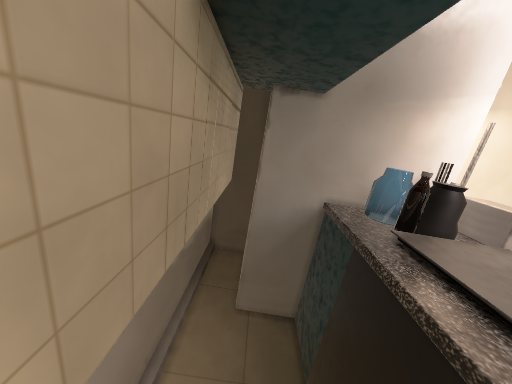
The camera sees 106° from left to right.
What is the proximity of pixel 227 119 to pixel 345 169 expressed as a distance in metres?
0.693

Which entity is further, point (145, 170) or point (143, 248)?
point (143, 248)

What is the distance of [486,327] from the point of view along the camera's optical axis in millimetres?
417

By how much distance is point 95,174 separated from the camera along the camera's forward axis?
200 millimetres

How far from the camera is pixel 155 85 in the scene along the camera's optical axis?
278 mm

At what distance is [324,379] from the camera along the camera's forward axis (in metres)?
0.847

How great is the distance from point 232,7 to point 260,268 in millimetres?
1250

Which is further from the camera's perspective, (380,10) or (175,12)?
(380,10)

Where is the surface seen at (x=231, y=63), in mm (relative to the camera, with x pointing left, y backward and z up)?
(93, -739, 486)

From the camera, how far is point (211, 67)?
0.512 m

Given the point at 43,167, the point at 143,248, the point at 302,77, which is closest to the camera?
the point at 43,167

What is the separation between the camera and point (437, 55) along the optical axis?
0.924 meters

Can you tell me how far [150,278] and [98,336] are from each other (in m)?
0.119

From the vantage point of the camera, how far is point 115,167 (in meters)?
0.226

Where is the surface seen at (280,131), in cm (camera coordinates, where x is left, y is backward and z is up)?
(-13.1, -104.3, 32.3)

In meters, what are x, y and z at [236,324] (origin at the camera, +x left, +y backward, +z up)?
(0.128, -1.282, -0.869)

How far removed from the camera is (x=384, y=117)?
100.7 centimetres

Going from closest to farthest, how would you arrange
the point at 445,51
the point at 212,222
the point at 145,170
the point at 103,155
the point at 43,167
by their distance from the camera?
the point at 43,167
the point at 103,155
the point at 145,170
the point at 445,51
the point at 212,222

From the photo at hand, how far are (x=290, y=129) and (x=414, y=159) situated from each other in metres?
0.694

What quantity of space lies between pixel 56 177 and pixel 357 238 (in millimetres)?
824

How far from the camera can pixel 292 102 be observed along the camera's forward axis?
1.002 metres

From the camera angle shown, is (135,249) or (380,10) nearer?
(135,249)

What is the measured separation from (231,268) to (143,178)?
167.1 cm
